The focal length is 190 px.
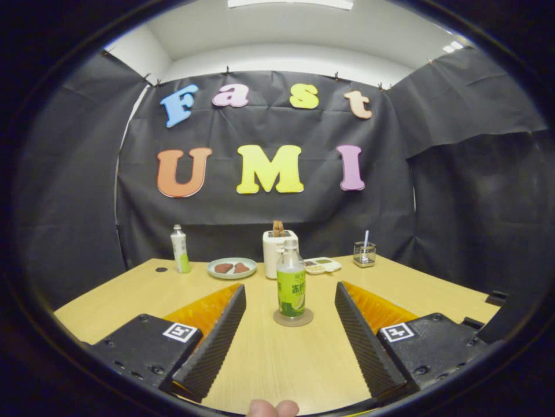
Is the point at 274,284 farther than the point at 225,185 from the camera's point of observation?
No

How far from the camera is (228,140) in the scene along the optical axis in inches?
35.00

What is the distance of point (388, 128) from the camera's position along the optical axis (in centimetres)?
98.8

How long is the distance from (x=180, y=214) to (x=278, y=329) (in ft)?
2.46

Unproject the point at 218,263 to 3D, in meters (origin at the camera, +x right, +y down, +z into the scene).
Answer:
(-0.247, 0.259, 0.714)

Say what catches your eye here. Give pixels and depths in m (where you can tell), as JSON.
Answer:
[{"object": "toaster", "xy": [275, 250], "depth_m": 0.592}, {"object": "plate", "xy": [232, 267], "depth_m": 0.702}, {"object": "coaster", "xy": [293, 321], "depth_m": 0.335}, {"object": "bottle", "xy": [291, 286], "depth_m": 0.343}, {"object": "table", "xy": [426, 289], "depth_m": 0.359}, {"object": "glass", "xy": [364, 253]}]

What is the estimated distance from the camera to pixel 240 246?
861mm

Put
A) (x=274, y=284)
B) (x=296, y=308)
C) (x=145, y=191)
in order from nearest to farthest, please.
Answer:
(x=296, y=308) < (x=274, y=284) < (x=145, y=191)

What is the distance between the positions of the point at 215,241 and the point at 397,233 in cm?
102.3

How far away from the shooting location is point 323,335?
277mm

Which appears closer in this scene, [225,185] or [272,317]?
[272,317]

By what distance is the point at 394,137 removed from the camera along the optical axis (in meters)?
0.98

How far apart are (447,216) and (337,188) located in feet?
2.27

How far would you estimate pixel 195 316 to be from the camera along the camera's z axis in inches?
3.48

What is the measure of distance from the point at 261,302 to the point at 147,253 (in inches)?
29.16

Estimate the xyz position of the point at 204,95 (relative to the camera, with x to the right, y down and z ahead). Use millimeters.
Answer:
(-467, -796, 871)

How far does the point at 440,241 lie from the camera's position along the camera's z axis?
753 mm

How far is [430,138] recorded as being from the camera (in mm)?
759
